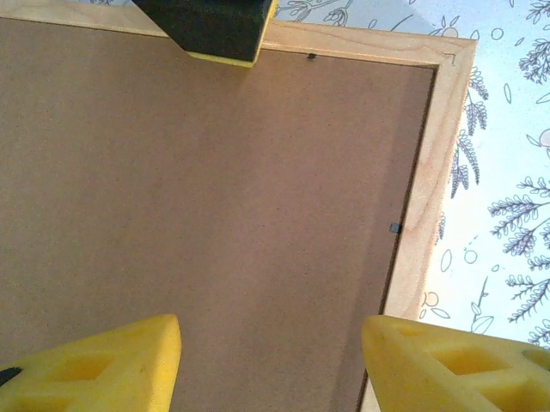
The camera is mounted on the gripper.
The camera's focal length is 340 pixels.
Q1. How deep is the plain brown board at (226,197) relative to the fingertips, in the gripper's pointing direction? No need to be exact.
A1. 10 cm.

Q2. What do the fingertips have to move, sideways, up/down and forward/back, to reach the light wood moulding? No need to be exact.
A2. Right 9 cm / up 7 cm / forward 12 cm.

Q3. Hey, is the hand aimed at the plain brown board to within about 1.4 cm?
A3. No.

